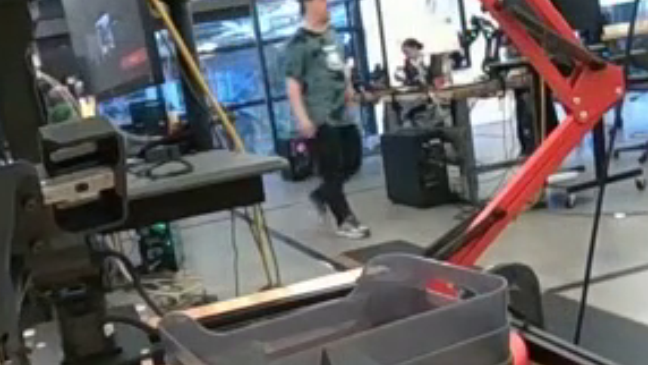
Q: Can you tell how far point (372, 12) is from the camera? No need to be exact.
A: approximately 5254 mm
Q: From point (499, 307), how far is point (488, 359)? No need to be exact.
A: approximately 32 mm
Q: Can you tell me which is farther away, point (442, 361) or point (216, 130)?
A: point (216, 130)
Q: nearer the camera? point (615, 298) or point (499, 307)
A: point (499, 307)
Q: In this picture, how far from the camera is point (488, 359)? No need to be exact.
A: approximately 450 mm
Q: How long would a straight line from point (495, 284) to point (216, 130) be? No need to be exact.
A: approximately 1116 mm
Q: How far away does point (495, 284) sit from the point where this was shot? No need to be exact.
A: approximately 472 mm
